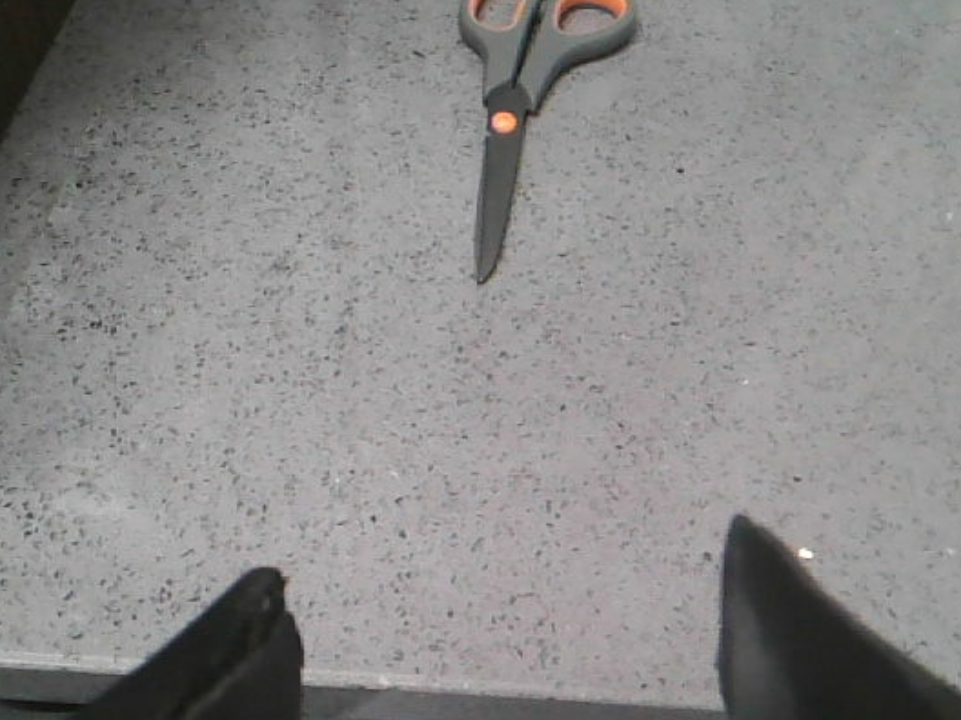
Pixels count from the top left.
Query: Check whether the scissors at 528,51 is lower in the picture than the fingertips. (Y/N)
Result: N.
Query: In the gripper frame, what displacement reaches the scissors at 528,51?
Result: Right: 9 mm, up: 68 mm, forward: 324 mm.
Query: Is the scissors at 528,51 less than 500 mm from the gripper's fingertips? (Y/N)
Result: Y.
